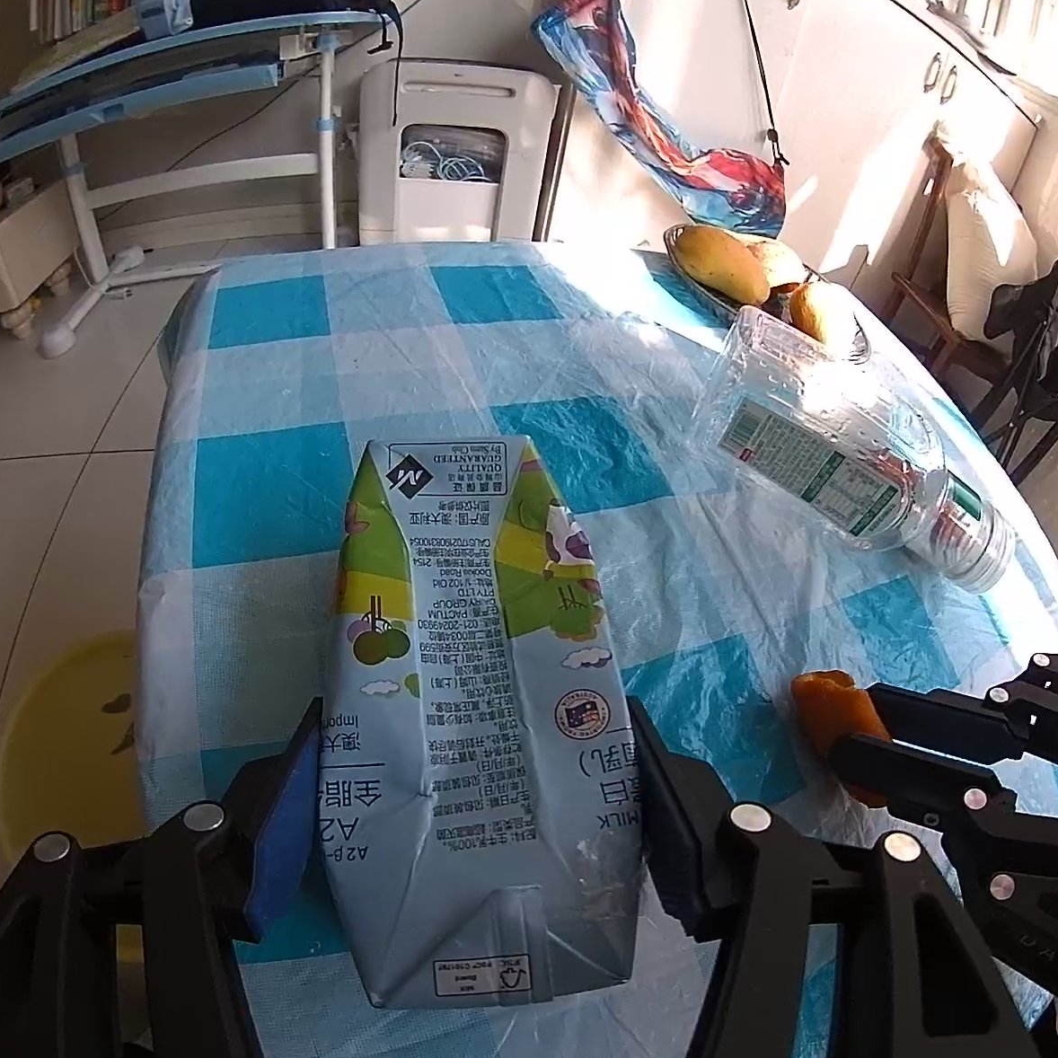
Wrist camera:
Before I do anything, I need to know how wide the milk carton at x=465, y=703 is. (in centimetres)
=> Probably around 6 centimetres.
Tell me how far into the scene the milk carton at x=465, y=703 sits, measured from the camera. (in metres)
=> Maybe 0.11 metres.
